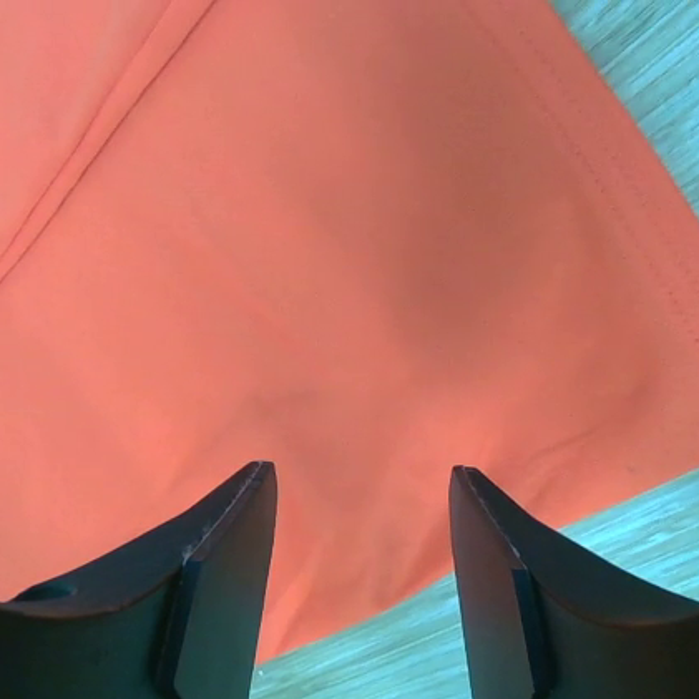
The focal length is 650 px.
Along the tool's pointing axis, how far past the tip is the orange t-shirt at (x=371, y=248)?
4 in
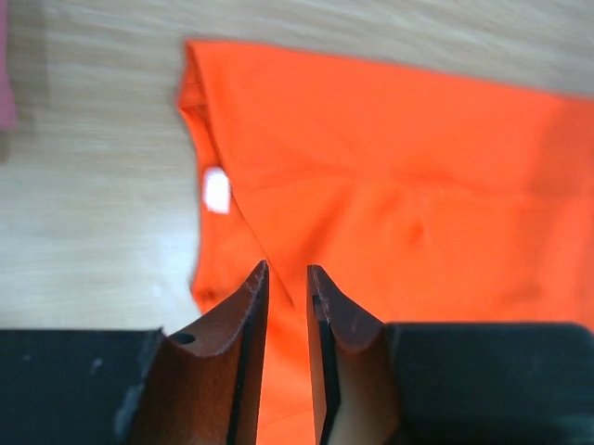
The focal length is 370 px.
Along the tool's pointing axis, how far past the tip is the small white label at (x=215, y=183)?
4 in
